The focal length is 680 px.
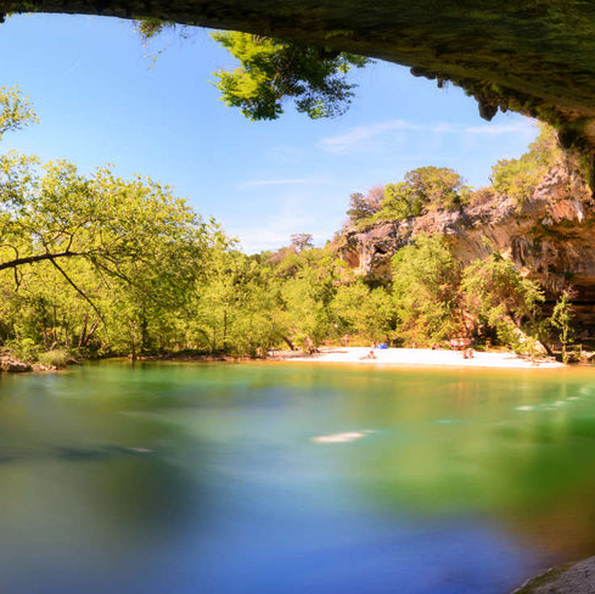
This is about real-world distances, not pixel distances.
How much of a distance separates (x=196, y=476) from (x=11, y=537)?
3.82m

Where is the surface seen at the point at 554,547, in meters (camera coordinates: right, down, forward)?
(2.53, 2.47, 6.69)

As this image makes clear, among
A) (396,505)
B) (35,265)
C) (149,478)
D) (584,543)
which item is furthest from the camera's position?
(35,265)

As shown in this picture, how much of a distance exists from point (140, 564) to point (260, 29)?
16.2ft

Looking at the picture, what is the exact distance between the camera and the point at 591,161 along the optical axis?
10.4m

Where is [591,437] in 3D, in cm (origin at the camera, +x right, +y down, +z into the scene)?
(581, 279, 1348)

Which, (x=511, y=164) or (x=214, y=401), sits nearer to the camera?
(x=214, y=401)

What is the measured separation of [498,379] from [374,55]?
2048 cm

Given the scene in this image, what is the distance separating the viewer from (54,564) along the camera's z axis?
629 centimetres

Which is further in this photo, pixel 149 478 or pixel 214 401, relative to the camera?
pixel 214 401

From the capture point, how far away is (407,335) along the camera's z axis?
37851 mm

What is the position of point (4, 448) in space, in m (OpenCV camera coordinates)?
(-5.28, 2.73, 12.08)

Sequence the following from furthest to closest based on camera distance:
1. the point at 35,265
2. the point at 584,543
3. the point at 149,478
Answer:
the point at 35,265 → the point at 149,478 → the point at 584,543

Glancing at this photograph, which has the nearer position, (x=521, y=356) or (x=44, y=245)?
(x=44, y=245)

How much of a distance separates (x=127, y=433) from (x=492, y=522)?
28.2 feet

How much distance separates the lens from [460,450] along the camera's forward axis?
12279 mm

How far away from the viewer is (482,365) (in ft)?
97.4

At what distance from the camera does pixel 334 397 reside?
65.4 feet

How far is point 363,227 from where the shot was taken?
4151 centimetres

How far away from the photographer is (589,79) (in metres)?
6.13

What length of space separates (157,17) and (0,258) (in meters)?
17.9

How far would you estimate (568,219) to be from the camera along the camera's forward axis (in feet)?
80.8

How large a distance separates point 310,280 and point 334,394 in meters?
22.7
